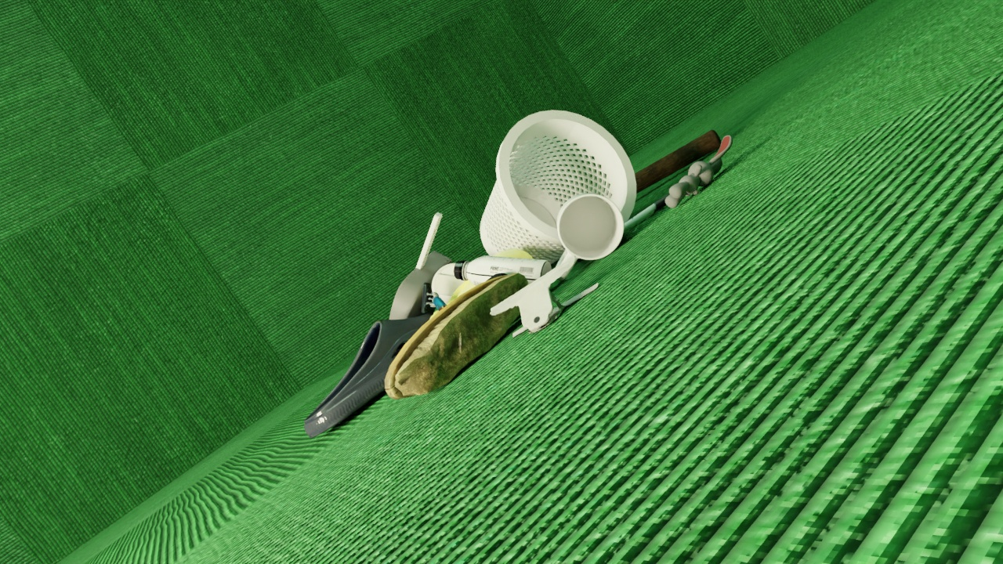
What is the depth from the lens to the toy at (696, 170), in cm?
81.4
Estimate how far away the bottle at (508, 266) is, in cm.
85.0
